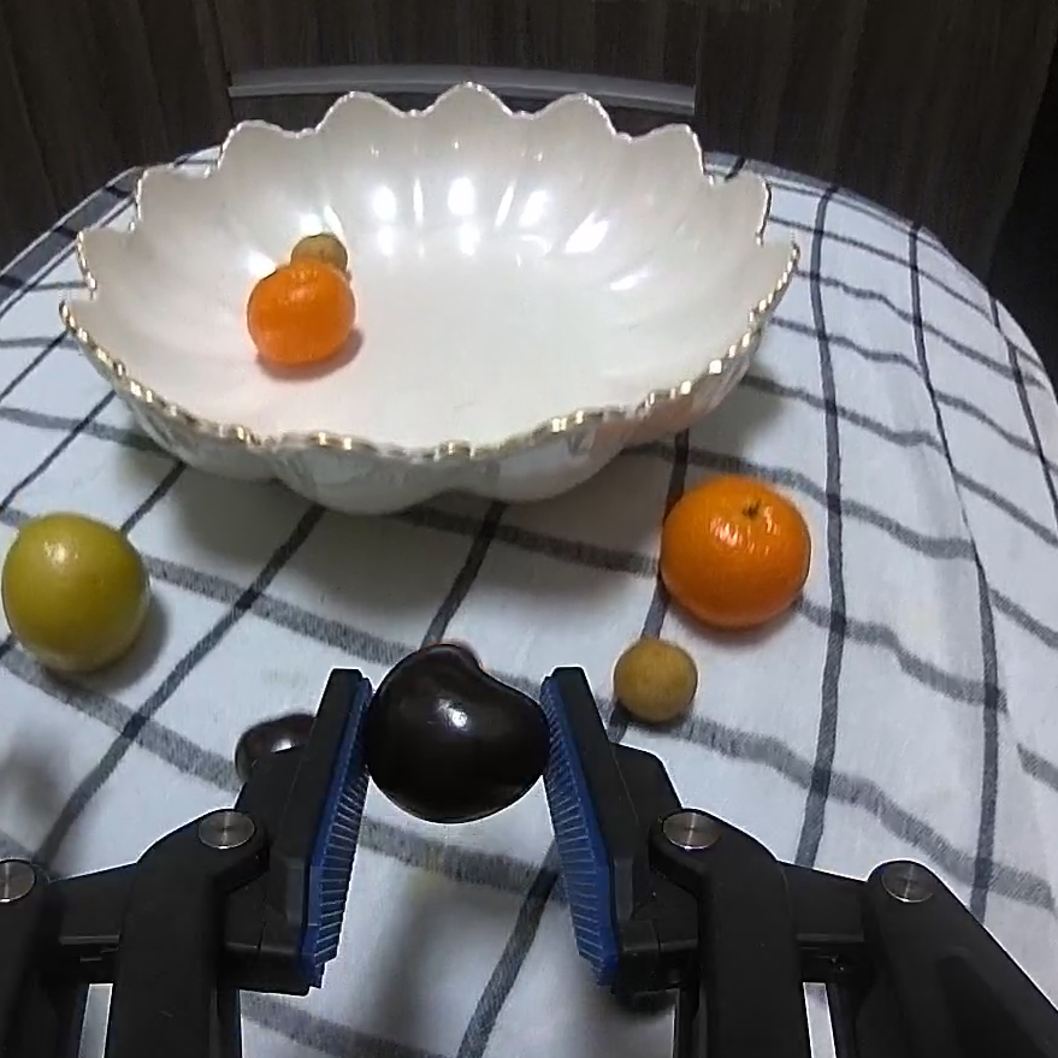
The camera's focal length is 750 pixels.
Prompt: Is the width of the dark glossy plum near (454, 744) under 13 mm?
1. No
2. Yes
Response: 1.

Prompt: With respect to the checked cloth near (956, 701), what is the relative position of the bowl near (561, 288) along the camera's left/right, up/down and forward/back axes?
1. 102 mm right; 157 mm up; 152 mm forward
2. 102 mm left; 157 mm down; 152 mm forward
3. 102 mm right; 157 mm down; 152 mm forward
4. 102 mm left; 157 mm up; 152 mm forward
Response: 4.

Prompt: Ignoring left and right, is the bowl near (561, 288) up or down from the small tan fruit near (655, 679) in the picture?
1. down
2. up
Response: 2.

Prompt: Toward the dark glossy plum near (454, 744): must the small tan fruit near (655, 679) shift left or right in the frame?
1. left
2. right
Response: 1.

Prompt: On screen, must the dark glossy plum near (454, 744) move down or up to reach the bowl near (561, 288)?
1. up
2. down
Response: 1.

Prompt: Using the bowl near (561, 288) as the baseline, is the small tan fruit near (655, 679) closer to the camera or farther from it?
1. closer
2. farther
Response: 1.

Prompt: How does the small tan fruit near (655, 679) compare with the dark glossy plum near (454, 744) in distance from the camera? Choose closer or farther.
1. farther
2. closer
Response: 1.

